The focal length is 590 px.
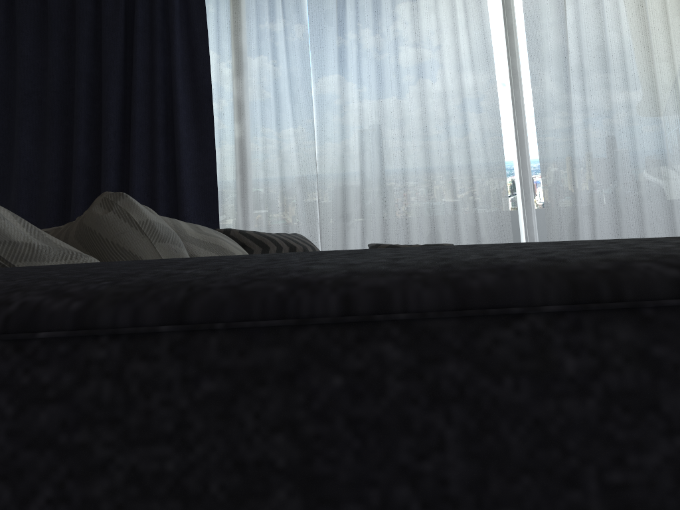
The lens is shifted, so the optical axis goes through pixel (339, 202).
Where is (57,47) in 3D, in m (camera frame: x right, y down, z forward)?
(-1.78, -0.98, 3.69)

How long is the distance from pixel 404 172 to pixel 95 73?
2042mm

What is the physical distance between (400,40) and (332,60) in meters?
0.43

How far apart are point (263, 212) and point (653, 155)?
2266 mm

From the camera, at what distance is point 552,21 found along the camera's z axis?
3.46 meters

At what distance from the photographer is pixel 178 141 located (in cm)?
353

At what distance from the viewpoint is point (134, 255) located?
0.78m

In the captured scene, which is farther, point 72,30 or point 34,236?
point 72,30

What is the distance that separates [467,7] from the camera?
3.56 m

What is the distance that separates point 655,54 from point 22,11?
389cm

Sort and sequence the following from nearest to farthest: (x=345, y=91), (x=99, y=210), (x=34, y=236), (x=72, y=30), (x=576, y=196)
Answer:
(x=34, y=236) < (x=99, y=210) < (x=576, y=196) < (x=345, y=91) < (x=72, y=30)

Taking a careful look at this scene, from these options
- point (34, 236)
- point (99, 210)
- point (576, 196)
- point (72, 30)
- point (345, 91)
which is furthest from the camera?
point (72, 30)

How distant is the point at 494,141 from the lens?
3452 millimetres

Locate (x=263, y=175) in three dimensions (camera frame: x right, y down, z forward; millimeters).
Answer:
(-465, -164, 3554)

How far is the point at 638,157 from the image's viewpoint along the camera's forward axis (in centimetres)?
330

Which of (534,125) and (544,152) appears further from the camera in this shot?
(534,125)

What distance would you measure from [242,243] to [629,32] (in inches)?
103

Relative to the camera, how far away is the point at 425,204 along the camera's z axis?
135 inches

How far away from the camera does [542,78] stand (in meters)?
3.41

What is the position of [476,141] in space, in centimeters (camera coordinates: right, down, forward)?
(81, -37, 348)

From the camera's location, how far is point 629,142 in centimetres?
332

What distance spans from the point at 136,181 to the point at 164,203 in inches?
8.3
